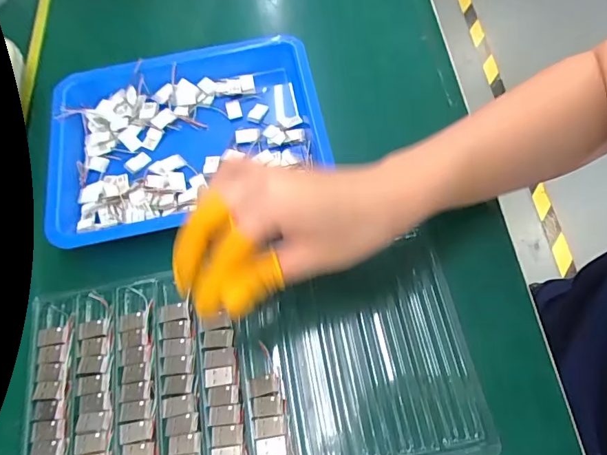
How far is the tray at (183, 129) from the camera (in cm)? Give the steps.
Edge pixels: (47, 167), (321, 110)
True size ≈ 22.8 cm
Apparent size = √((321 − 47)² + (167 − 110)²) = 280 px
Focal length ≈ 430 px
Depth = focal length × true size ÷ apparent size = 430 × 22.8 ÷ 280 = 35.0 cm
